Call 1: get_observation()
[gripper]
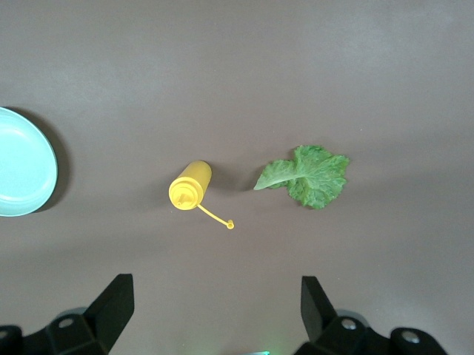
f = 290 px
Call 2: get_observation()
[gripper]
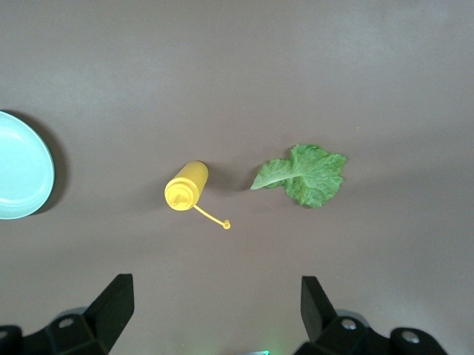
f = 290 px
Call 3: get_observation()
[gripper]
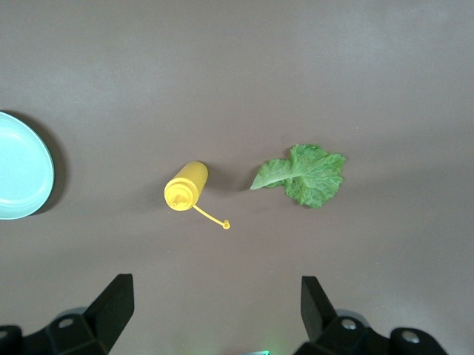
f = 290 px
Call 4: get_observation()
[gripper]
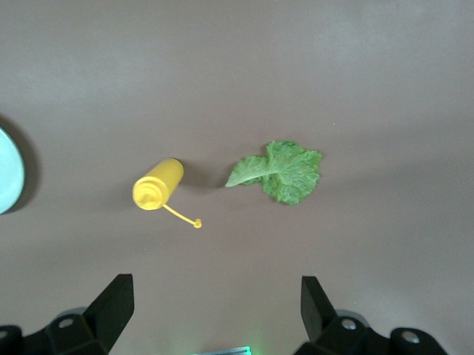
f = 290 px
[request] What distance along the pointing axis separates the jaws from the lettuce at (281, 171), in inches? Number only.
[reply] 13.6
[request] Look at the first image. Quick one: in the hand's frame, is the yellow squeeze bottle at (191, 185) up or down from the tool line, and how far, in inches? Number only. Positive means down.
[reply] -0.9
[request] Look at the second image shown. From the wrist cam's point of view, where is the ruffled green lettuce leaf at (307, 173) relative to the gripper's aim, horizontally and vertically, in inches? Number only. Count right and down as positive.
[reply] [+5.4, -1.1]
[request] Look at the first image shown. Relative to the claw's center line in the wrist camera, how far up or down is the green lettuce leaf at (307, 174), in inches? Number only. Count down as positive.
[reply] -1.1
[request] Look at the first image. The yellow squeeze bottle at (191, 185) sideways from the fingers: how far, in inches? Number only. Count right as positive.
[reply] -2.0
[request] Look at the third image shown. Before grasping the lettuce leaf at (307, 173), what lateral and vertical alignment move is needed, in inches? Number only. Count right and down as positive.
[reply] [+5.4, -1.1]
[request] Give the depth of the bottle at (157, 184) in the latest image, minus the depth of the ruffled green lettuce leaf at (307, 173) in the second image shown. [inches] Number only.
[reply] -5.1
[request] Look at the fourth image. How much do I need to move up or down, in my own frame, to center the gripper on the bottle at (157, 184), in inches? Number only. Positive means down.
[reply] -1.0
